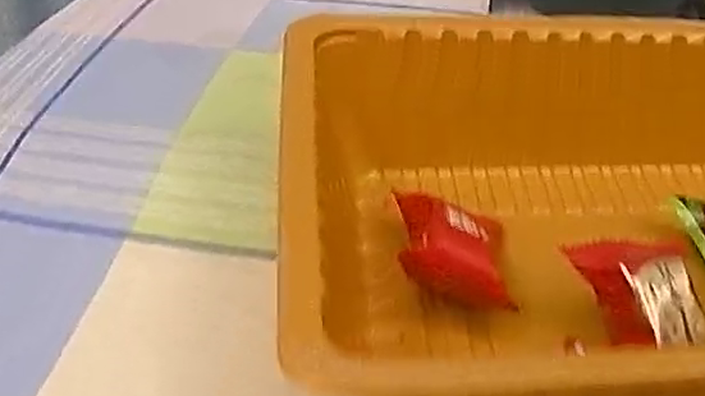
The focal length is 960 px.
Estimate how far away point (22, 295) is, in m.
0.341
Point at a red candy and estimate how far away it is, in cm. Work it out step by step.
Position in the image: (452, 248)
Opposite edges: (451, 204), (459, 307)
Span in the image = √((459 − 451)² + (307 − 204)²) = 103 px
Real span ≈ 3.9 cm
Distance = focal length × real span ÷ span in the image = 960 × 3.9 ÷ 103 = 36.3 cm
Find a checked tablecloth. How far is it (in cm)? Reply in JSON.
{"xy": [110, 293], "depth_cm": 35.0}
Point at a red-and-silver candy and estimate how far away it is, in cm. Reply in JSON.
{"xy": [640, 293], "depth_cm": 32.0}
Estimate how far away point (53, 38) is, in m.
0.521
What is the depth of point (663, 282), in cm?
32.4
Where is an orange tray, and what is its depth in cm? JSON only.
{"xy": [595, 60], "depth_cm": 42.0}
